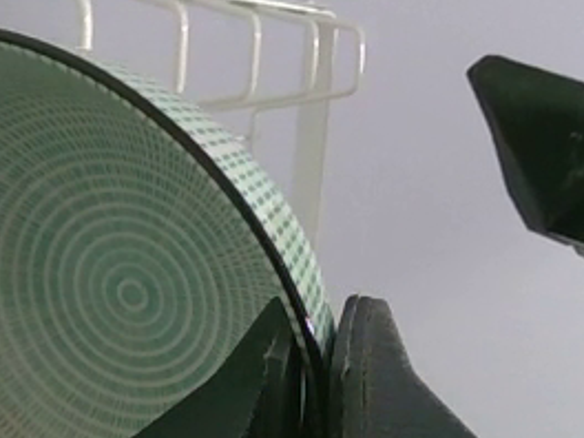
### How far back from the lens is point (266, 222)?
Maybe 4.9 inches.

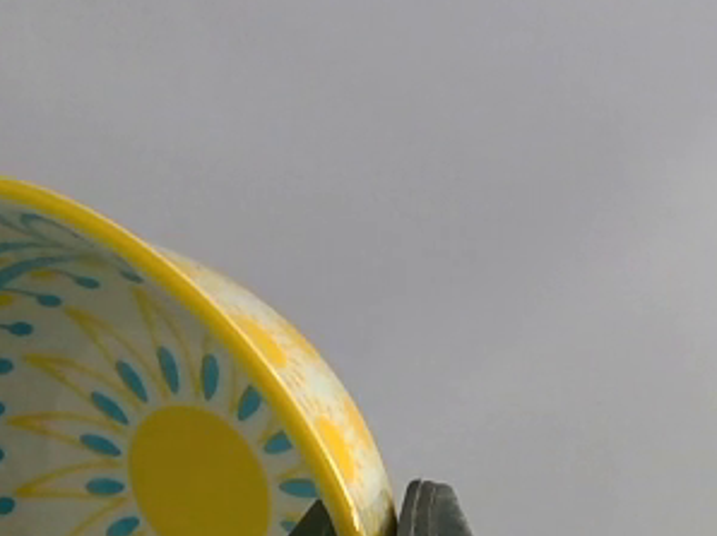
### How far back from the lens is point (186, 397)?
Maybe 6.6 inches.

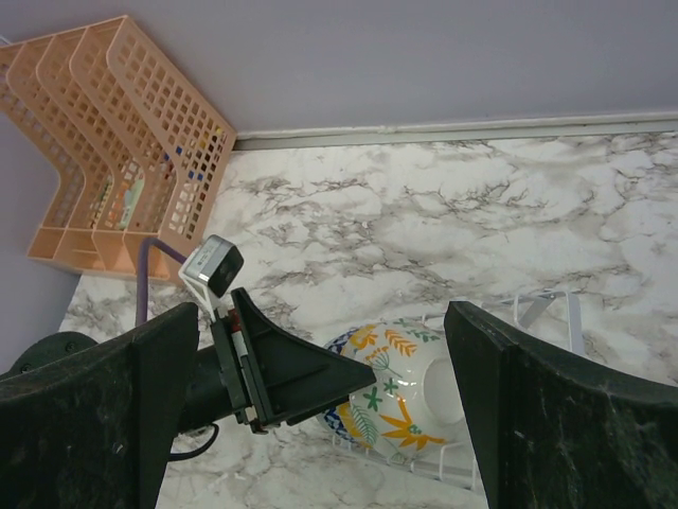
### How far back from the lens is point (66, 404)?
Maybe 3.0 inches.

